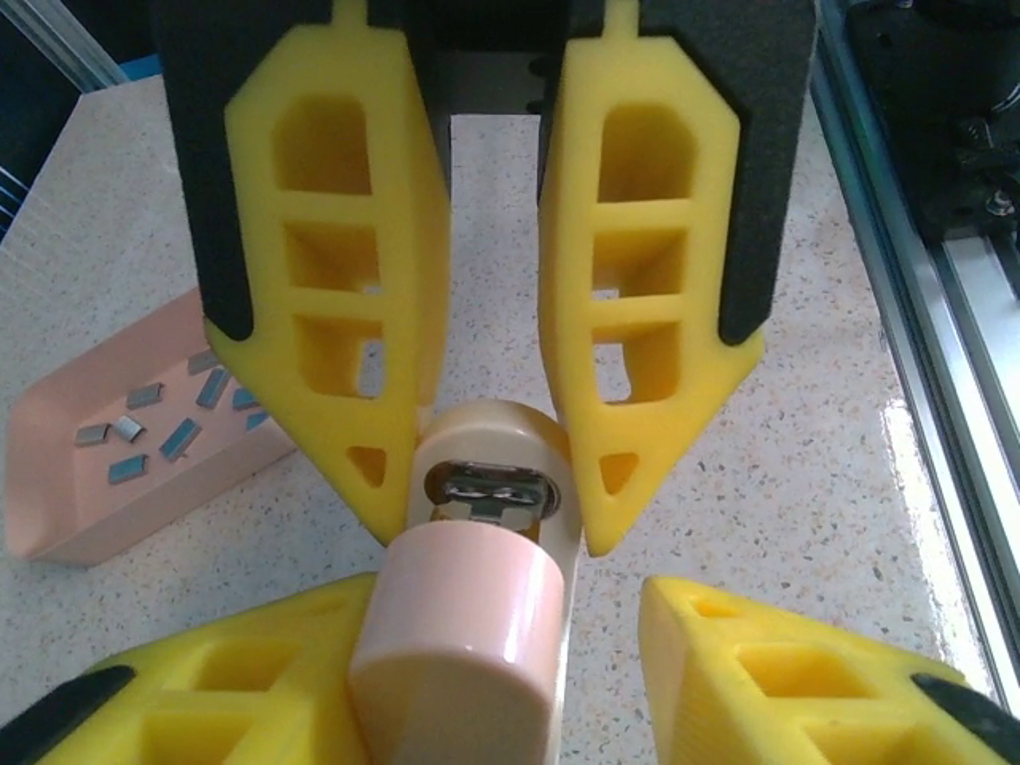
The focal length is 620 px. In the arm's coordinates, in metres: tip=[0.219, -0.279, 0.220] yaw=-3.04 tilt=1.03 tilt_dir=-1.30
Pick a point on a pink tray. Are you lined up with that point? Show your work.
Pink tray: at (64, 510)
Going straight down, the gripper lands at: (518, 609)
Offset right in the picture: about -0.353 m
Offset up in the picture: about 0.106 m
Picture right, in the arm's axes = (cos(yaw), sin(yaw)) = (cos(-3.04), sin(-3.04)) = (-0.995, -0.101)
Picture up, in the arm's axes = (-sin(yaw), cos(yaw)) = (0.101, -0.995)
Move = offset right * picture right + offset up * picture up = -0.353 * (-0.995, -0.101) + 0.106 * (0.101, -0.995) = (0.362, -0.070) m
Goal = tip + move = (0.219, -0.279) + (0.362, -0.070) = (0.581, -0.349) m
Length of the move = sqrt(0.362^2 + (-0.070)^2) = 0.369 m
Lined up (within 0.02 m)? 0.369 >= 0.02, so no
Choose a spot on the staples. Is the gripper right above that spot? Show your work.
Staples: at (182, 439)
Going straight down, the gripper lands at: (518, 609)
Offset right in the picture: about -0.278 m
Offset up in the picture: about 0.149 m
Picture right, in the arm's axes = (cos(yaw), sin(yaw)) = (cos(-3.04), sin(-3.04)) = (-0.995, -0.101)
Picture up, in the arm's axes = (-sin(yaw), cos(yaw)) = (0.101, -0.995)
Move = offset right * picture right + offset up * picture up = -0.278 * (-0.995, -0.101) + 0.149 * (0.101, -0.995) = (0.292, -0.120) m
Goal = tip + move = (0.219, -0.279) + (0.292, -0.120) = (0.511, -0.399) m
Length of the move = sqrt(0.292^2 + (-0.120)^2) = 0.316 m
Lined up (within 0.02 m)? 0.316 >= 0.02, so no
